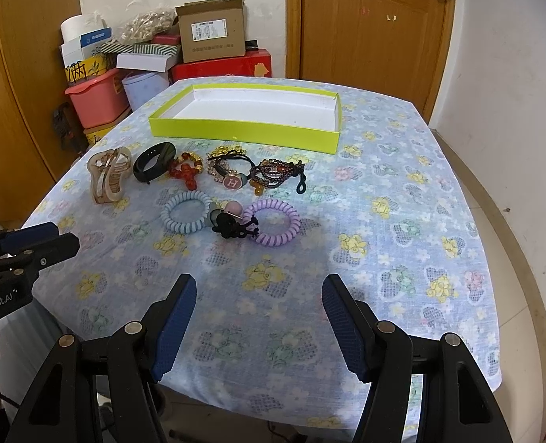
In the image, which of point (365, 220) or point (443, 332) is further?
point (365, 220)

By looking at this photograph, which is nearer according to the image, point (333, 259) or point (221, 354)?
point (221, 354)

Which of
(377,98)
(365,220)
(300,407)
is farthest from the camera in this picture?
(377,98)

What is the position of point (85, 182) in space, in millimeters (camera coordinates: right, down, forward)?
(-264, -55, 267)

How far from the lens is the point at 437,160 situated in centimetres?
30.8

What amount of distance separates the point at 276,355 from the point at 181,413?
1.724 ft

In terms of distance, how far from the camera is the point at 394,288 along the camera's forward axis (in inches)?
7.15

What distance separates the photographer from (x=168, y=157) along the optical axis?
0.865 ft

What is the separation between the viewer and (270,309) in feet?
0.57

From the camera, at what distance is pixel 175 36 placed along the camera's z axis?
0.66 meters

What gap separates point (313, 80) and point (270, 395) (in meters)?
1.19

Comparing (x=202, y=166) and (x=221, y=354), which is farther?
(x=202, y=166)

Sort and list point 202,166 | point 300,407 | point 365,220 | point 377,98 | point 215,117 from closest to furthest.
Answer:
point 300,407, point 365,220, point 202,166, point 215,117, point 377,98

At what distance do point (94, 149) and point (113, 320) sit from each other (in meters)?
0.32

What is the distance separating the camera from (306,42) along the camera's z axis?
85.6 centimetres

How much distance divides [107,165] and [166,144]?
7.9cm

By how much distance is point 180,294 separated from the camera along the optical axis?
0.09 meters

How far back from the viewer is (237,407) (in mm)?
123

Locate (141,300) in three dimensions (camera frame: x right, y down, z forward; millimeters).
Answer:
(-106, 65, 170)

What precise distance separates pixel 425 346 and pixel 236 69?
100.3cm

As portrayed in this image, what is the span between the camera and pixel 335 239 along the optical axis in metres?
0.21

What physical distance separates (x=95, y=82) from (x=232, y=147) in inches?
30.96

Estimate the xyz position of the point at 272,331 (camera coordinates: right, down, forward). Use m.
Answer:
(0.000, 0.079, 0.162)
